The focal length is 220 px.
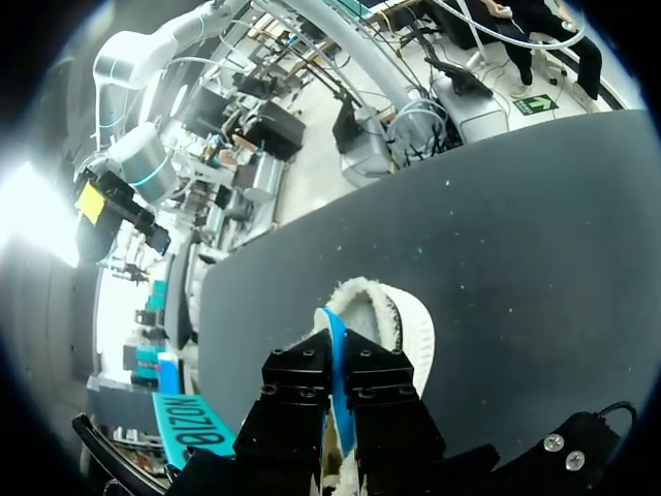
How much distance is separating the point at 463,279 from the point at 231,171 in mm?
2188

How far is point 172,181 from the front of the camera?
34.8 centimetres

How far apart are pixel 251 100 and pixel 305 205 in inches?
128.96

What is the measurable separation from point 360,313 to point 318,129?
2.12m

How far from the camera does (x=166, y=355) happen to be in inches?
39.97

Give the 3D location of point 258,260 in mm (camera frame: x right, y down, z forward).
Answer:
(-131, 11, 353)

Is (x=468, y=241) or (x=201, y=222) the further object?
(x=201, y=222)

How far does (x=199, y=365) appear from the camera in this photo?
48.3 cm

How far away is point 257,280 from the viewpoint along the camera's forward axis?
337 millimetres

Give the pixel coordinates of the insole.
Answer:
(335,350)

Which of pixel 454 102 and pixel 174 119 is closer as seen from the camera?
pixel 454 102

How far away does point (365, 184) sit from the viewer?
3.313ft

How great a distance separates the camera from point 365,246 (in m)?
0.21

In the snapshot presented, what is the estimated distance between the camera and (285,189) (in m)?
1.90

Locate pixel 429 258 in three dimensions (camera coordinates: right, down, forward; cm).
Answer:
(7.4, 0.3, 16.4)

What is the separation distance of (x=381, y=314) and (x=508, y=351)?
0.10 meters

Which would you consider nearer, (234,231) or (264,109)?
(264,109)

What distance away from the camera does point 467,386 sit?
0.11 metres
